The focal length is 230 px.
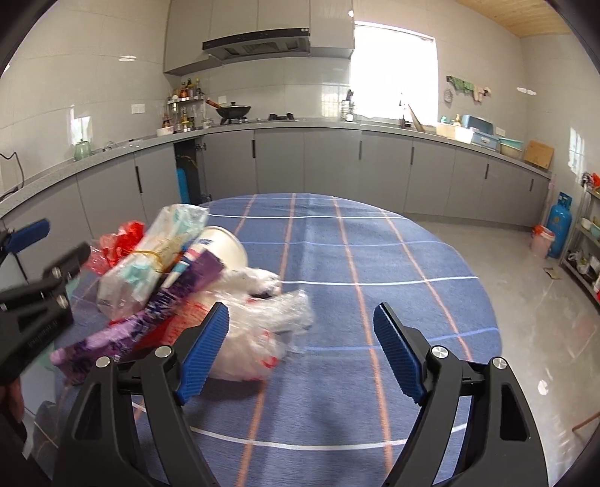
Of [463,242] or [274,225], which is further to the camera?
[463,242]

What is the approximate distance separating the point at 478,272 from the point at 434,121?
1.66 m

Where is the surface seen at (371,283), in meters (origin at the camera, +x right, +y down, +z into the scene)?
(0.084, 0.044, 0.264)

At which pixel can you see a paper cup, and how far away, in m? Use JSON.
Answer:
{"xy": [224, 245], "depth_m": 0.228}

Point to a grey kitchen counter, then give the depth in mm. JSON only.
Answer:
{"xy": [300, 125], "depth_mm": 1563}

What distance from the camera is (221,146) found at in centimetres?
167.2

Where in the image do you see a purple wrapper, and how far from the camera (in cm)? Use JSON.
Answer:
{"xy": [164, 304], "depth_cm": 14.6}

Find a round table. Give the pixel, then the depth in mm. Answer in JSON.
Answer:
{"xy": [375, 262], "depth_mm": 301}

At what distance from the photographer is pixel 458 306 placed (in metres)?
0.21

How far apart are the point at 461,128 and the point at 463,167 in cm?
36.7

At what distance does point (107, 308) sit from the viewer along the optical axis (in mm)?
141

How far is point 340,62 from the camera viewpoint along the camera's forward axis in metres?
1.72

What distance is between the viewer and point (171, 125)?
1.79 m

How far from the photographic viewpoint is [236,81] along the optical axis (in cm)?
184.0

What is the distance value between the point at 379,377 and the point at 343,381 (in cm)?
2.9

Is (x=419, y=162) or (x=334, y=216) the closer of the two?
(x=334, y=216)

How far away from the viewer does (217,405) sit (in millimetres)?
134

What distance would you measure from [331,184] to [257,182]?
60.3 cm

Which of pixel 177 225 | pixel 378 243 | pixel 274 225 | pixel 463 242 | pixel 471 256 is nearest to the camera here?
pixel 177 225

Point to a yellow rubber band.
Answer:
[156,257]

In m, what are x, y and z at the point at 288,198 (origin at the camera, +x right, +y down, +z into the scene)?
(-0.026, -0.106, 0.512)

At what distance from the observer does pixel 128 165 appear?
878 millimetres
